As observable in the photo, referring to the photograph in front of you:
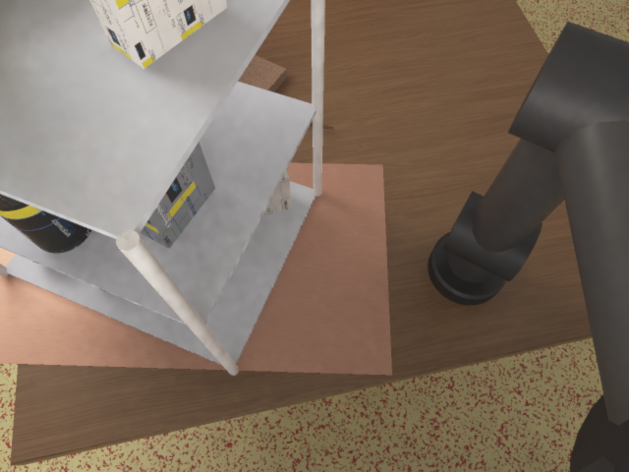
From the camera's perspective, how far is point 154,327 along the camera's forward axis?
0.658 meters

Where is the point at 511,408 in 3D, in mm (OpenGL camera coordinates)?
(505, -442, -1191)

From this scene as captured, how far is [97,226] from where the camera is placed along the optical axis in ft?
0.933

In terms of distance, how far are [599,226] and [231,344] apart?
19.05 inches

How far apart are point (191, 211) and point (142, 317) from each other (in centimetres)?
24.4

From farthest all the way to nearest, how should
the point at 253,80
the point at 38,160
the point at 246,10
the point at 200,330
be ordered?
the point at 253,80 → the point at 200,330 → the point at 246,10 → the point at 38,160

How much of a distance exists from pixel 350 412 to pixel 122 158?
1.037 meters

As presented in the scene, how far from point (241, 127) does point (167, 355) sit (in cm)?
33.0

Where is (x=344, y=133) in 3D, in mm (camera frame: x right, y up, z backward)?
(53, 182, -824)

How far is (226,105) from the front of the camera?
58.6cm

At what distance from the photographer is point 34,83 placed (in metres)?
0.338

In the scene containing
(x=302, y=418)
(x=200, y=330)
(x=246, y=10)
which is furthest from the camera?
(x=302, y=418)

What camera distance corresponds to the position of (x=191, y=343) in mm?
648

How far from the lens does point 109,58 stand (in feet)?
1.145

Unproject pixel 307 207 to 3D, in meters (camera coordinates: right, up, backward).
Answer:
(-0.012, 0.045, -0.746)

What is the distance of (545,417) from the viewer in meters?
1.181

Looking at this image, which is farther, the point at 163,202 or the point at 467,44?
the point at 467,44

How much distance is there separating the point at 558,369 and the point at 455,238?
34.83 inches

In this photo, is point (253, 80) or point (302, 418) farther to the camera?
point (302, 418)

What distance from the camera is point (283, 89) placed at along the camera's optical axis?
2.858 ft

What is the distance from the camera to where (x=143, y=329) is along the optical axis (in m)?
0.657

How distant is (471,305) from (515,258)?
142 millimetres

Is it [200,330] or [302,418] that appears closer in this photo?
[200,330]
